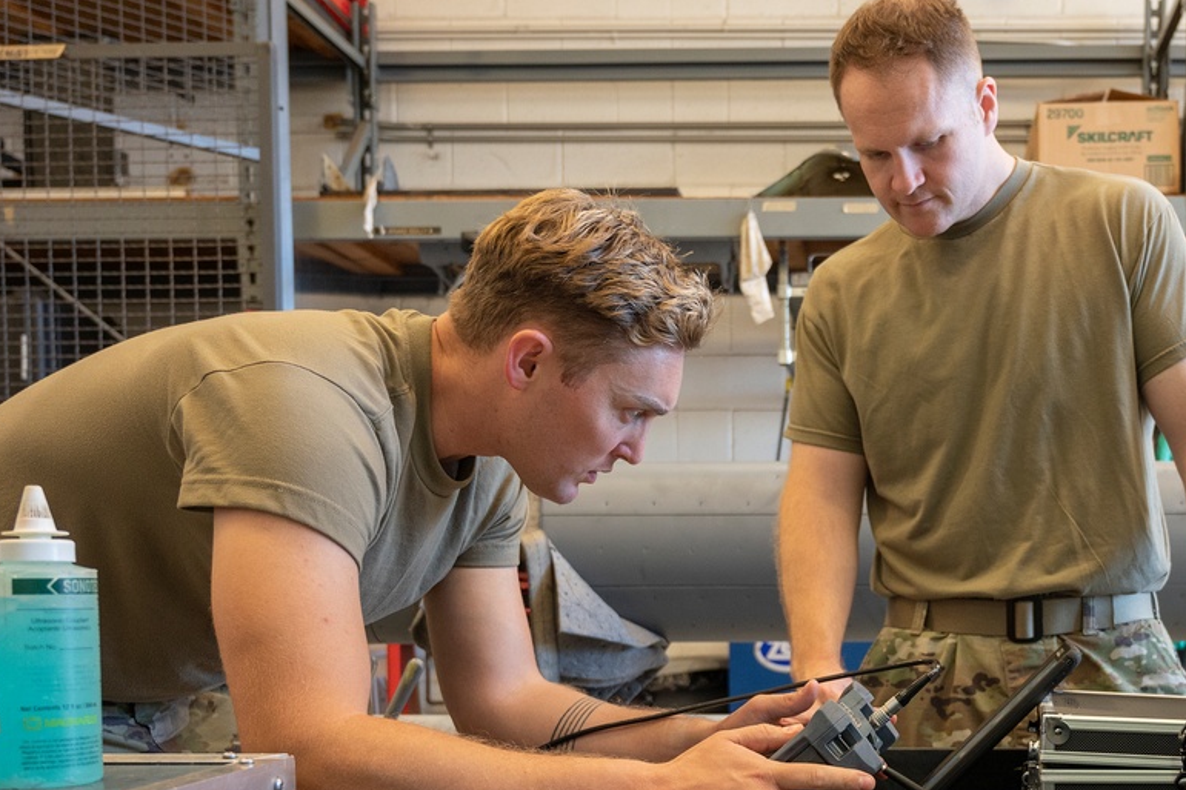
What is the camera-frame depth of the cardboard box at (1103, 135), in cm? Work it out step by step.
Edge pixels: (1031, 120), (1181, 154)
True size across the line of sight: about 30.9 cm
Apparent size = sqrt((1181 - 1031)^2 + (154 - 120)^2) = 154 px
Focal length: about 1320 px
Distance from the camera = focal length * true size / apparent size = 1320 * 30.9 / 154 = 264.9 cm
